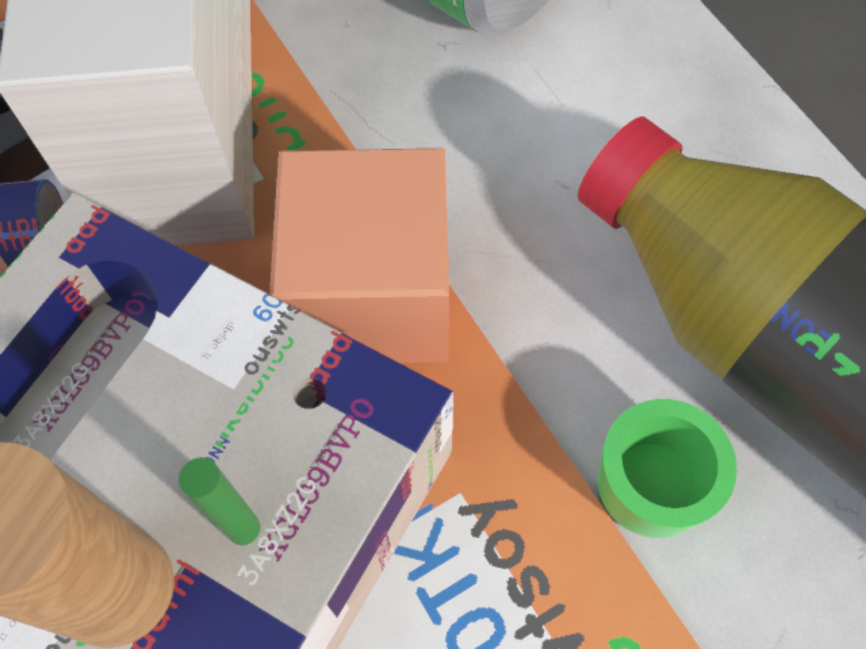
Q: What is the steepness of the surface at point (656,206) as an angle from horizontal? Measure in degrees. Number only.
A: 49
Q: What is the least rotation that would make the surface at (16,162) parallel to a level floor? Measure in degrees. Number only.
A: 90
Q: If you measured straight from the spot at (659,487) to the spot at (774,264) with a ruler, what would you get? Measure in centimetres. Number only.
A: 7
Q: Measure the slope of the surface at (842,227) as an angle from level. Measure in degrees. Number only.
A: 12
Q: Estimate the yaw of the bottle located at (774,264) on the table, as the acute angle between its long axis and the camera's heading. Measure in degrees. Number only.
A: 44
